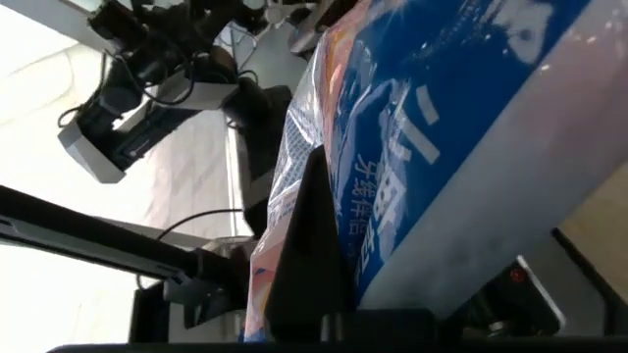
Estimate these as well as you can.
Operator: What is the depth value of the surface at [443, 278]?
Robot: 6.5 cm
Operator: Estimate how far from the lens the surface at [378, 226] is.
Robot: 6.7 cm
Operator: For this image, determine the depth of the surface at [326, 282].
Robot: 7.6 cm
Operator: What's the front-to-back distance from the surface at [310, 298] to the surface at [291, 144], relative to the camera?
Robot: 6.5 cm
Operator: 4 cm: is the surface at [366, 266] farther than that from the camera?
Robot: yes
Operator: Tell me if the surface at [337, 219] is nearer to the camera than 5 cm.
Robot: no
